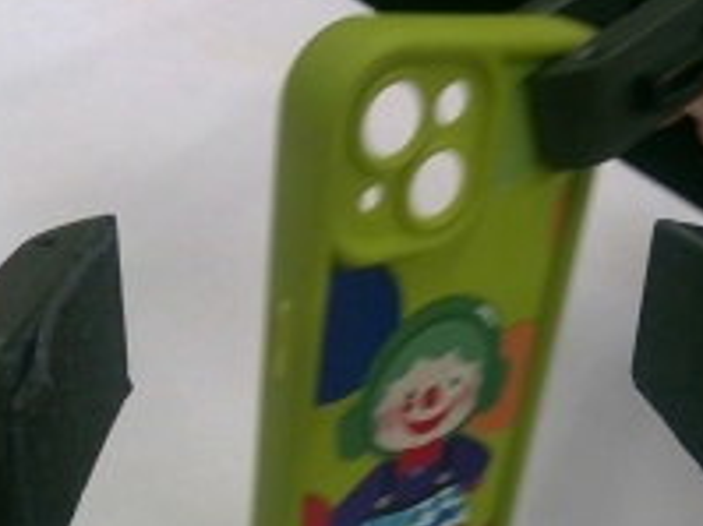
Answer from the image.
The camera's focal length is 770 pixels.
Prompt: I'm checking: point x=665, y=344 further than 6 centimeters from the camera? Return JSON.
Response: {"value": true}

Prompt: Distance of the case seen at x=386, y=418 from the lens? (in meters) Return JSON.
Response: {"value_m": 0.160}

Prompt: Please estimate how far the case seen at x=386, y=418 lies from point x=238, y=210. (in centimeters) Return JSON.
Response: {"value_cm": 20.4}

